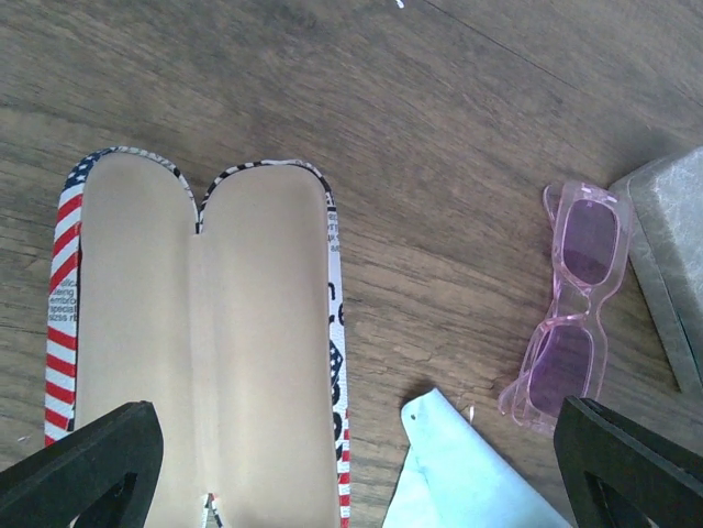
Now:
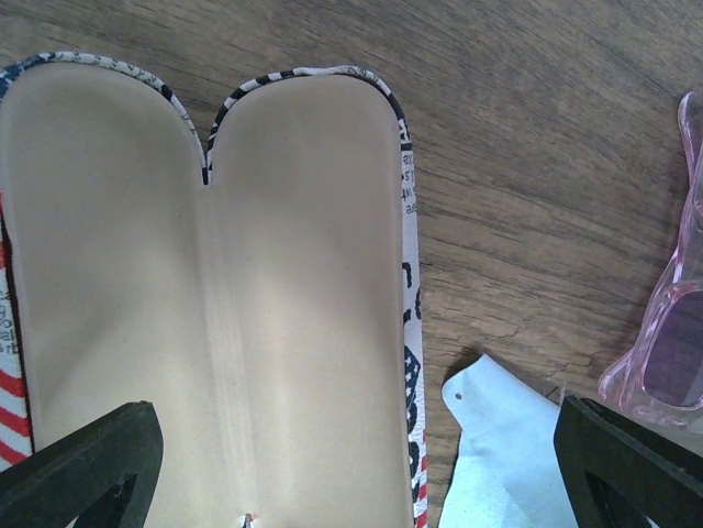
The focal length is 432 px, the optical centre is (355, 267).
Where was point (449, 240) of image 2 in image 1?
[375, 283]
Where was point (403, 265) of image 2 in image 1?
[329, 284]
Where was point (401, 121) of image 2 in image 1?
[327, 193]
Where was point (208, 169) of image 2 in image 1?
[199, 224]
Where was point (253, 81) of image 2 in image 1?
[234, 167]
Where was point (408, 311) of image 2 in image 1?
[332, 316]
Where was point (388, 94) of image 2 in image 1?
[320, 176]
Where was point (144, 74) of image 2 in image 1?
[164, 161]
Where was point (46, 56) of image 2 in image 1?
[113, 149]
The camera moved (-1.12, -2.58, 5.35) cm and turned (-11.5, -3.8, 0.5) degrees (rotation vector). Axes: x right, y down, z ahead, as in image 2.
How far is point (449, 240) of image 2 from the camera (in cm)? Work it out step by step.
In image 1: (375, 283)
Lens distortion: small
Corrected for the turn = (375, 283) rotated by (11.5, 3.8, -0.5) degrees = (404, 195)
Parallax in x = 404 − 449 = -45 px
Pixels from centre = 404 − 355 = 49 px
Depth = (focal length × move right − pixels from centre × move ahead) / parallax = (432 × (-1.12) − 49 × 5.35) / (-45) = (-483.84 − 262.15) / (-45) = -745.99 / (-45) = 16.6 cm
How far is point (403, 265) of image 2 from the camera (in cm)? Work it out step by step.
In image 1: (329, 284)
Lens distortion: small
Corrected for the turn = (329, 284) rotated by (11.5, 3.8, -0.5) degrees = (357, 197)
Parallax in y = 197 − 265 = -68 px
Pixels from centre = 197 − 267 = -70 px
Depth = (focal length × move down − pixels from centre × move ahead) / parallax = (432 × (-2.58) − (-70) × 5.35) / (-68) = (-1114.56 − (-374.5)) / (-68) = -740.06 / (-68) = 10.9 cm
